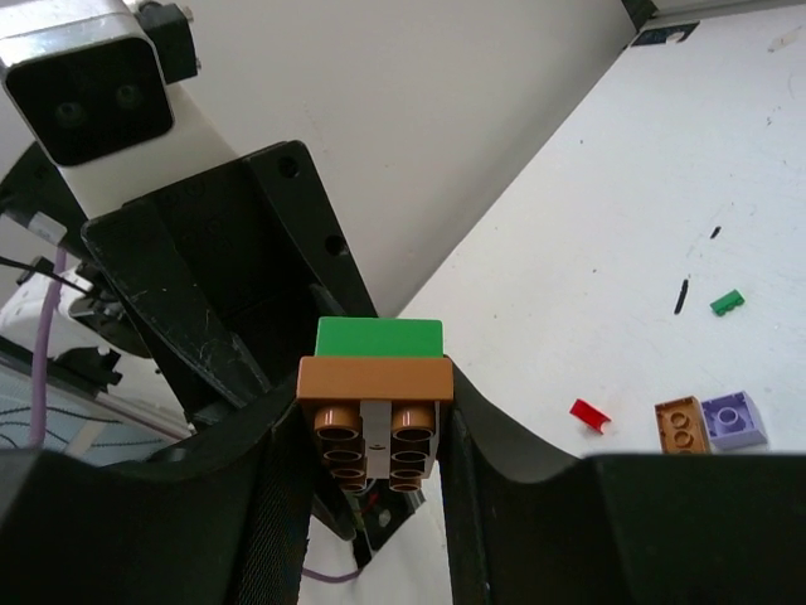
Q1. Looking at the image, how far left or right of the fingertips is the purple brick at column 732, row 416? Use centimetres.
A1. 25.0cm to the right.

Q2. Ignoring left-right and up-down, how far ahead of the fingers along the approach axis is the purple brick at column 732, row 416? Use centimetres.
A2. ~8.7cm.

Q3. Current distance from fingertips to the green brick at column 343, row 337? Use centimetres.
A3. ~3.3cm.

